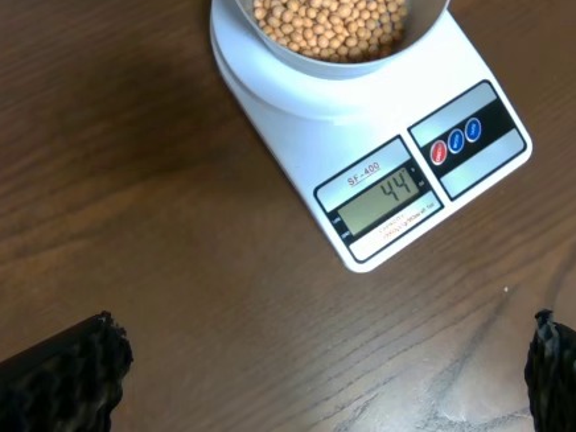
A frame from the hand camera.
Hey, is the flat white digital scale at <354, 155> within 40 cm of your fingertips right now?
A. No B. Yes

B

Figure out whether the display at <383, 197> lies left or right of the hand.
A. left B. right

B

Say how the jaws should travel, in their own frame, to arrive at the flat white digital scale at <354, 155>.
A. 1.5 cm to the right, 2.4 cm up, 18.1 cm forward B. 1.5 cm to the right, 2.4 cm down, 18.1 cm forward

B

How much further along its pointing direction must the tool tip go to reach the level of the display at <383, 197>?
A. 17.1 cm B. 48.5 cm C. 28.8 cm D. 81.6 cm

A

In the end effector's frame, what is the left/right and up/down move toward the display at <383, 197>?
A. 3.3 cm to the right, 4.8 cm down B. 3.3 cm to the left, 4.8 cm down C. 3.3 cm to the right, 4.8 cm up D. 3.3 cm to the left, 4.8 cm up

A

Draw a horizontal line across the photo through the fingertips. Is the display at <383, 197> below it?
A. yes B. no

B

